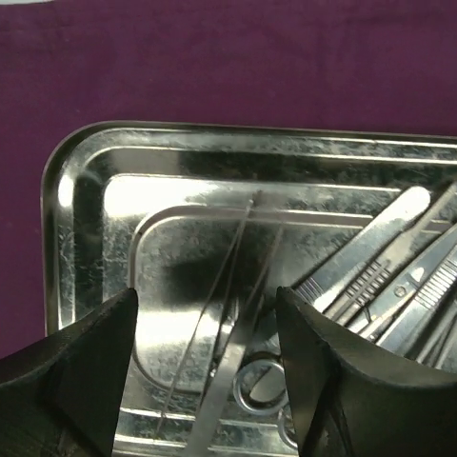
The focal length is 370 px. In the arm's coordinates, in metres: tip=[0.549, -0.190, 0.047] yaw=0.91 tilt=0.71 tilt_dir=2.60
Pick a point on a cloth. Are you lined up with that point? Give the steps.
Cloth: at (13, 78)
Where the gripper would land, going straight down: (214, 279)
Offset right in the picture ≈ -0.089 m
Offset up in the picture ≈ 0.089 m
Picture right, in the arm's axes = (cos(yaw), sin(yaw)) = (cos(0.91), sin(0.91)) = (0.614, 0.790)
Picture up, in the arm's axes = (-sin(yaw), cos(yaw)) = (-0.790, 0.614)
Move = offset right · picture right + offset up · picture up = -0.089 · (0.614, 0.790) + 0.089 · (-0.790, 0.614) = (-0.125, -0.016) m
New position = tip + move = (0.549, -0.190) + (-0.125, -0.016) = (0.424, -0.206) m
Distance to move = √((-0.125)² + (-0.016)²) = 0.126 m
Lined up (within 0.02 m)? 0.126 ≥ 0.02, so no
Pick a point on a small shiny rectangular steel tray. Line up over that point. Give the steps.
Small shiny rectangular steel tray: at (144, 200)
Where the gripper would land, going straight down: (214, 279)
Offset right in the picture ≈ -0.031 m
Offset up in the picture ≈ 0.035 m
Picture right, in the arm's axes = (cos(yaw), sin(yaw)) = (cos(0.91), sin(0.91)) = (0.614, 0.790)
Picture up, in the arm's axes = (-sin(yaw), cos(yaw)) = (-0.790, 0.614)
Move = offset right · picture right + offset up · picture up = -0.031 · (0.614, 0.790) + 0.035 · (-0.790, 0.614) = (-0.047, -0.003) m
New position = tip + move = (0.549, -0.190) + (-0.047, -0.003) = (0.502, -0.193) m
Distance to move = √((-0.047)² + (-0.003)²) = 0.047 m
Lined up before moving (within 0.02 m)? 0.047 ≥ 0.02, so no
